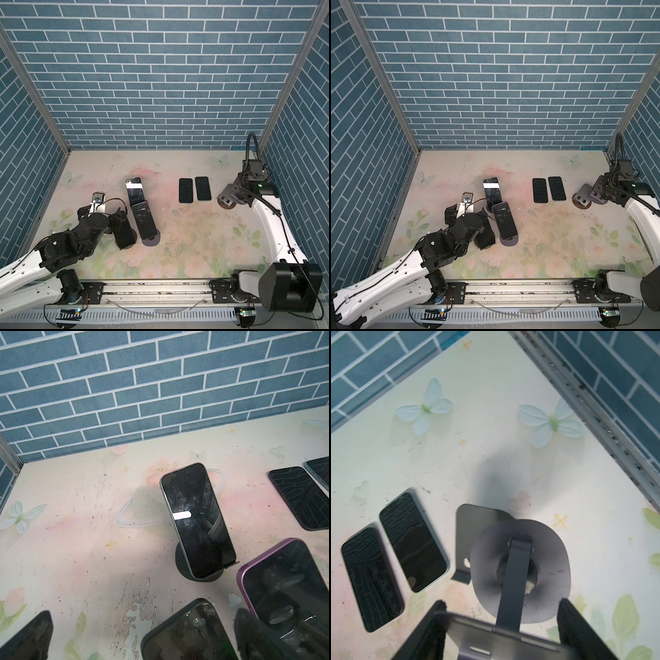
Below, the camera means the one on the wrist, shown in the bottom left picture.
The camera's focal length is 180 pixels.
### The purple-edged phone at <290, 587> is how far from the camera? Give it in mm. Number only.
161

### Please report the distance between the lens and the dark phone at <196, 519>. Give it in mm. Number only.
263

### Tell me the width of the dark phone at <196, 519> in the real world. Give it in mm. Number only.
70

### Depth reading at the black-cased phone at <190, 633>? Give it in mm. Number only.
154

